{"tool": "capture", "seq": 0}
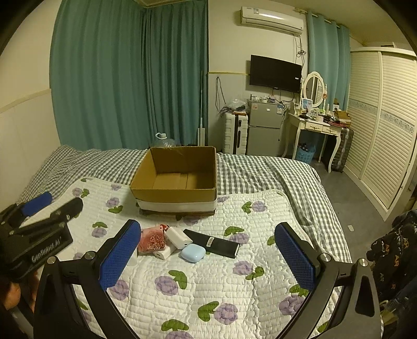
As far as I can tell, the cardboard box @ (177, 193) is thirty-six centimetres from the camera.
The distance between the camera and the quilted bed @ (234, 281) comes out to twenty-six centimetres.
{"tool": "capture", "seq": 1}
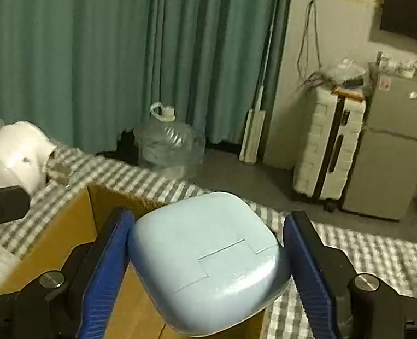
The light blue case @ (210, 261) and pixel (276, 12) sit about two hundred four centimetres from each other.
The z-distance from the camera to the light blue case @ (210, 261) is nine centimetres.
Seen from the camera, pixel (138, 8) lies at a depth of one hundred eighty-nine centimetres.
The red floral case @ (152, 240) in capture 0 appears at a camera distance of thirty-three centimetres.
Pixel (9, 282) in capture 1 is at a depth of twenty-four centimetres.
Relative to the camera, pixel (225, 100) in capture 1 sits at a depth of two hundred sixteen centimetres.
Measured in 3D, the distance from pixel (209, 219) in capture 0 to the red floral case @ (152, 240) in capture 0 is sixteen centimetres.
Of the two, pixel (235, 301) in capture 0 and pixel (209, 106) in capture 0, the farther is pixel (209, 106) in capture 0.
